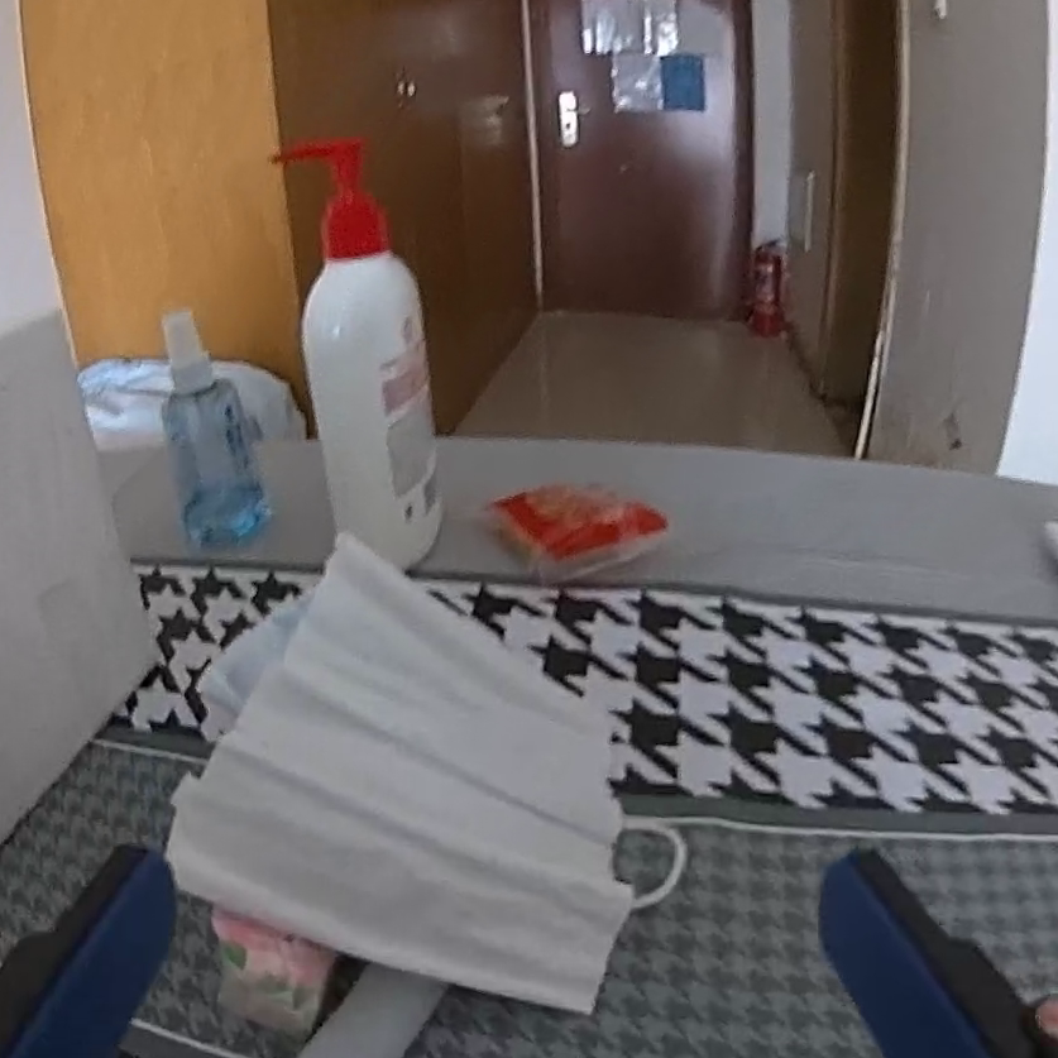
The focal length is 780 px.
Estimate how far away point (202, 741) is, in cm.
28.1
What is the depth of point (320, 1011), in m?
0.189
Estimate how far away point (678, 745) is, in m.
0.266
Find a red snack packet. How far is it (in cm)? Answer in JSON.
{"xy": [560, 529], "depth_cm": 34.9}
